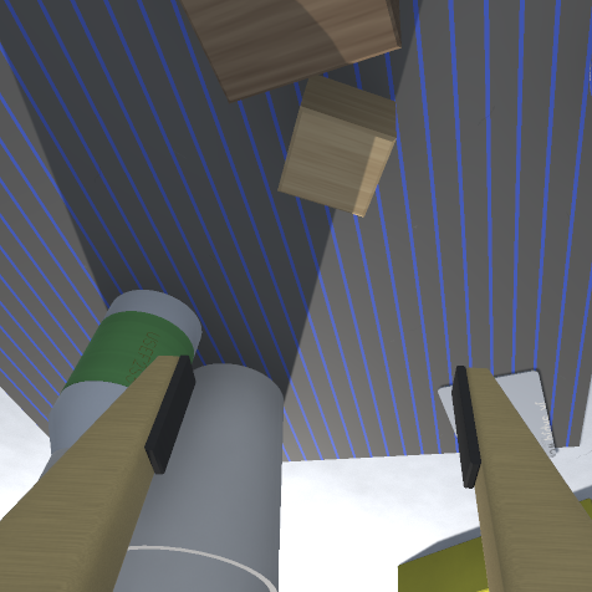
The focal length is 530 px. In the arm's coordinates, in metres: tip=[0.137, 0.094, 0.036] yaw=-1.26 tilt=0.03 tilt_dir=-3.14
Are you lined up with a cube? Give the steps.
Cube: at (338, 146)
Going straight down, the gripper lands at: (345, 178)
Error right in the image ≈ 0.000 m
Error up in the image ≈ 0.028 m
Image right, in the arm's axes = (cos(yaw), sin(yaw)) = (cos(-1.26), sin(-1.26)) = (0.306, -0.952)
Image up, in the arm's axes = (-sin(yaw), cos(yaw)) = (0.952, 0.306)
Move = error right · image right + error up · image up = 0.000 · (0.306, -0.952) + 0.028 · (0.952, 0.306) = (0.027, 0.009) m
Goal = tip + move = (0.137, 0.094) + (0.027, 0.009) = (0.164, 0.103) m
Distance to move = √(0.027² + 0.009²) = 0.028 m
Lined up (within 0.02 m)? 0.028 ≥ 0.02, so no
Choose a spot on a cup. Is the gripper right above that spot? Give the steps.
Cup: at (215, 493)
Going straight down, the gripper lands at: (345, 178)
Error right in the image ≈ -0.051 m
Error up in the image ≈ -0.109 m
Image right, in the arm's axes = (cos(yaw), sin(yaw)) = (cos(-1.26), sin(-1.26)) = (0.306, -0.952)
Image up, in the arm's axes = (-sin(yaw), cos(yaw)) = (0.952, 0.306)
Move = error right · image right + error up · image up = -0.051 · (0.306, -0.952) + (-0.109) · (0.952, 0.306) = (-0.119, 0.015) m
Goal = tip + move = (0.137, 0.094) + (-0.119, 0.015) = (0.018, 0.109) m
Distance to move = √((-0.119)² + 0.015²) = 0.120 m
Lined up (within 0.02 m)? 0.120 ≥ 0.02, so no
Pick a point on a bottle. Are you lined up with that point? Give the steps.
Bottle: at (120, 360)
Going straight down, the gripper lands at: (345, 178)
Error right in the image ≈ -0.092 m
Error up in the image ≈ -0.064 m
Image right, in the arm's axes = (cos(yaw), sin(yaw)) = (cos(-1.26), sin(-1.26)) = (0.306, -0.952)
Image up, in the arm's axes = (-sin(yaw), cos(yaw)) = (0.952, 0.306)
Move = error right · image right + error up · image up = -0.092 · (0.306, -0.952) + (-0.064) · (0.952, 0.306) = (-0.089, 0.068) m
Goal = tip + move = (0.137, 0.094) + (-0.089, 0.068) = (0.048, 0.162) m
Distance to move = √((-0.089)² + 0.068²) = 0.112 m
Lined up (within 0.02 m)? 0.112 ≥ 0.02, so no
